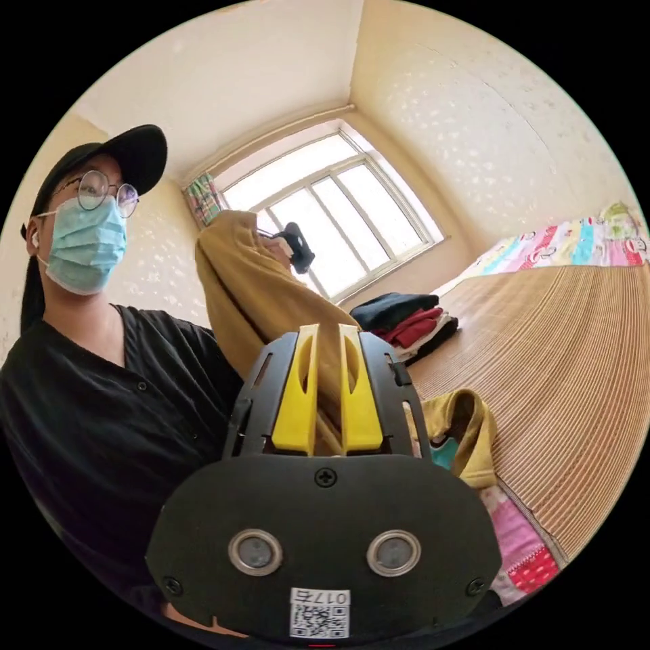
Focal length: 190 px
The range from the camera to the point at <369, 319> is 69.7 centimeters.
In this photo, of the point at <340, 302> and the point at <384, 303>, the one closer to the camera is the point at <384, 303>.
A string stretched from the point at <384, 303> to the point at <369, 319> would measure 13.0 centimeters.
